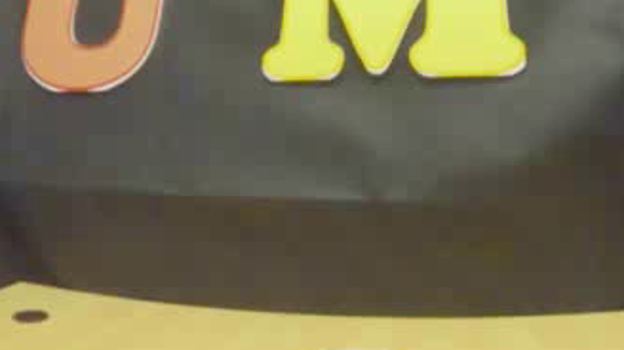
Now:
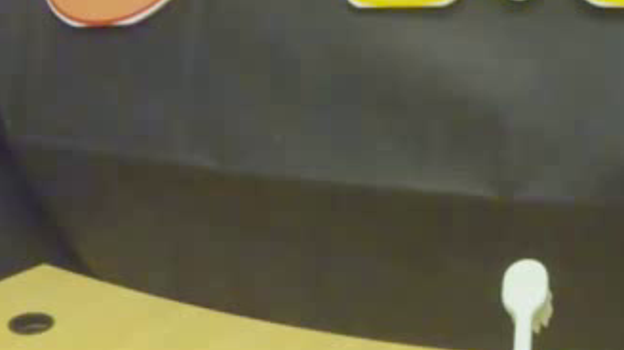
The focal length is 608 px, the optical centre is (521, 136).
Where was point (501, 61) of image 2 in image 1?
[367, 113]
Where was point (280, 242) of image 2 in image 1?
[221, 243]
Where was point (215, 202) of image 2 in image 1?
[172, 217]
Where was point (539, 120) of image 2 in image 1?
[390, 151]
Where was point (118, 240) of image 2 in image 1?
[91, 253]
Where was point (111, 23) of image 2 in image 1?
[85, 90]
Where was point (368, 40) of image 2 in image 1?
[278, 101]
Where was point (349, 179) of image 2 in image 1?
[268, 195]
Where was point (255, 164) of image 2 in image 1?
[203, 188]
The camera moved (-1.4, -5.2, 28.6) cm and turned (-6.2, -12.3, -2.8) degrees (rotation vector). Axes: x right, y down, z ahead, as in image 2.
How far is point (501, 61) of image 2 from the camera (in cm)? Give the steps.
Match in image 1: (367, 113)
Lens distortion: too large to triangulate
Depth by eye ~ 50.4 cm
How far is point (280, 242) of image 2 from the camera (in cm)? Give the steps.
Match in image 1: (221, 243)
Lens distortion: too large to triangulate
Depth by eye ~ 54.5 cm
